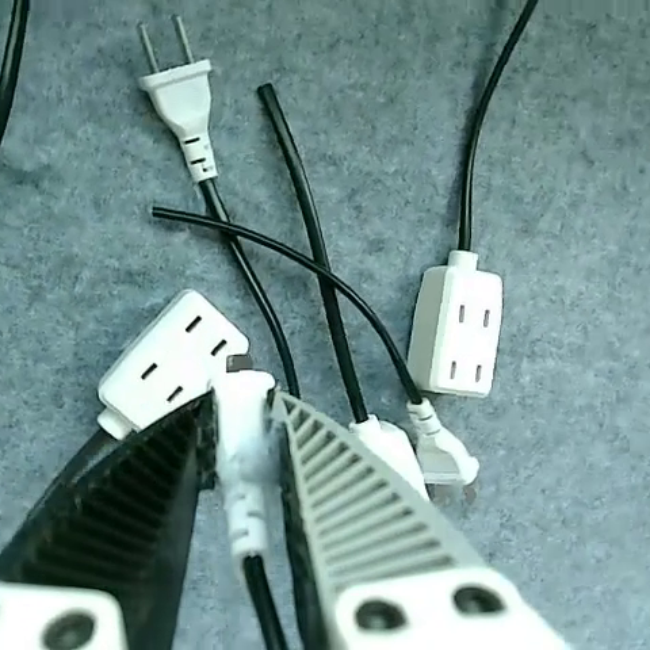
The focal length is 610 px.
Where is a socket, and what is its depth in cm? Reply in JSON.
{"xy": [169, 355], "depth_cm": 20.8}
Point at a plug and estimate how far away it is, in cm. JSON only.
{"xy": [241, 440], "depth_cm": 12.5}
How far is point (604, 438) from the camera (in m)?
0.29
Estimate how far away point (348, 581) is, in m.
0.08
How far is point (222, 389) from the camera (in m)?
0.13
